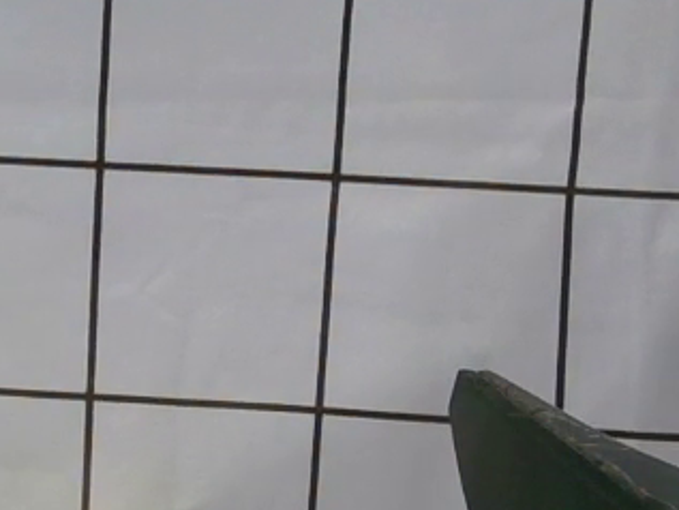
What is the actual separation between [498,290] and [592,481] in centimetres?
23.9

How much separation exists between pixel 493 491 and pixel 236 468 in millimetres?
211

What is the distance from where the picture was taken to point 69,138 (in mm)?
313

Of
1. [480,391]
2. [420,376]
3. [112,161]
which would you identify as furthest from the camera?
[420,376]

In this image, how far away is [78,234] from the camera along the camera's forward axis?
1.038 feet

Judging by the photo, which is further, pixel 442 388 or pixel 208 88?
pixel 442 388

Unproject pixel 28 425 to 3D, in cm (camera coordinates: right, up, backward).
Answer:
(-11.2, -6.2, -31.9)

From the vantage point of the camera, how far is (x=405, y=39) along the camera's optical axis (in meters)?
0.327

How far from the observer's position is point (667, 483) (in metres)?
0.101

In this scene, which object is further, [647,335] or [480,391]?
[647,335]

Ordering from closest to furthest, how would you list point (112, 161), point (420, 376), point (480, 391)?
1. point (480, 391)
2. point (112, 161)
3. point (420, 376)

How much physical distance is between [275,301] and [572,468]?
0.227 metres

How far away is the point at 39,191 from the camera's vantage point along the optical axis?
31.3cm

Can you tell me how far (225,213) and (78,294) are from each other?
0.060 m

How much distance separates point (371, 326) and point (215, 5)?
0.125 metres

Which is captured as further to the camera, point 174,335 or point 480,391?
point 174,335

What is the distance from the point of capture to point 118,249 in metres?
0.319

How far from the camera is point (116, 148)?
1.036 ft

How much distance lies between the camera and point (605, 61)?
337mm

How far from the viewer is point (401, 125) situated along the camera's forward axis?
12.96 inches

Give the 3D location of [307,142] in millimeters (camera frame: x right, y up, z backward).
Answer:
(-12, 39, -325)

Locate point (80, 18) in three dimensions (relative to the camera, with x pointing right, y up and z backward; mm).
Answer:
(-90, 82, -310)

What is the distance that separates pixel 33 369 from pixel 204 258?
74 millimetres
